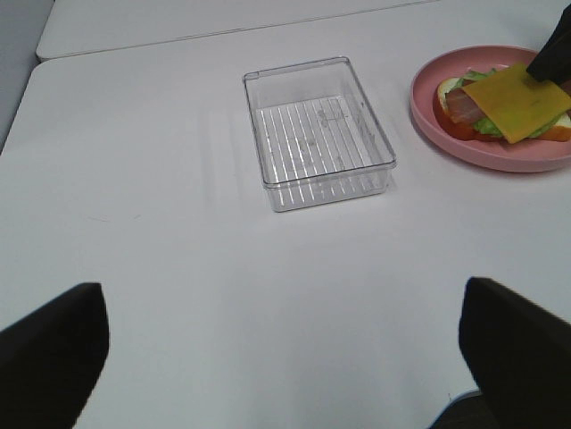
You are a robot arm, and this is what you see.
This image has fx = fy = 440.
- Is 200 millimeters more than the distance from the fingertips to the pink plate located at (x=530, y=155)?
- No
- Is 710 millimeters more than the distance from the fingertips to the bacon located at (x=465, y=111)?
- Yes
